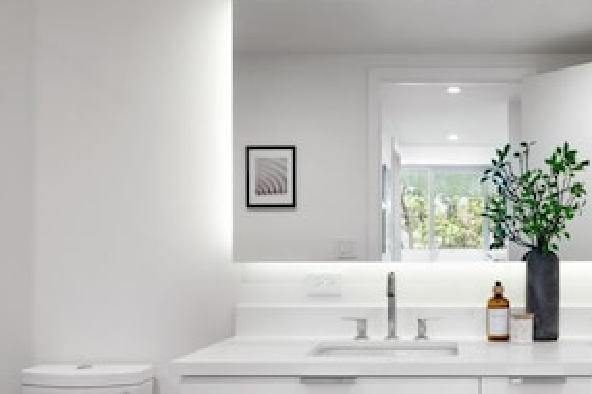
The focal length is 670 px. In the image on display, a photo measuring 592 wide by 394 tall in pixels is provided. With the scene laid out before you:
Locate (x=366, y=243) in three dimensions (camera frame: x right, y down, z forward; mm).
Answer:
(256, 169, 2374)

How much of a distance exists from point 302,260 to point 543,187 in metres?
0.88

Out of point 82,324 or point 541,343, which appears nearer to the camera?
point 541,343

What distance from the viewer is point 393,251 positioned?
93.1 inches

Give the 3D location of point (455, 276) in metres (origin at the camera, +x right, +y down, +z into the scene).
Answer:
(0.57, 0.29, 2.33)

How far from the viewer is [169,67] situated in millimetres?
2515

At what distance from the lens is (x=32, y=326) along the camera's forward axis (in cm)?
251

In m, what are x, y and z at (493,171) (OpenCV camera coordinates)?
(0.69, -0.09, 2.30)

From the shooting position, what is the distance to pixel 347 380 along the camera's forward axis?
1.72 meters

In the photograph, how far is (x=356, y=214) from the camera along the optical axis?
2.38m

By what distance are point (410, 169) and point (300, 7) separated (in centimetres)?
68

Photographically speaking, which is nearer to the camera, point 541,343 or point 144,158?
point 541,343

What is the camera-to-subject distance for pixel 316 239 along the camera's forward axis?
2392mm

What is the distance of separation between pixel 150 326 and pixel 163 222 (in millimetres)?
373

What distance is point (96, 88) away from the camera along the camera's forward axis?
254 centimetres

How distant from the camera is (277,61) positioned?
96.1 inches

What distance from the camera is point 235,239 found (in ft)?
7.88

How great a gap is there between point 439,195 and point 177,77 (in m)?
1.02

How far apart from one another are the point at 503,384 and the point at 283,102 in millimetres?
1253

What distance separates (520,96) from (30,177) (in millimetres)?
1754
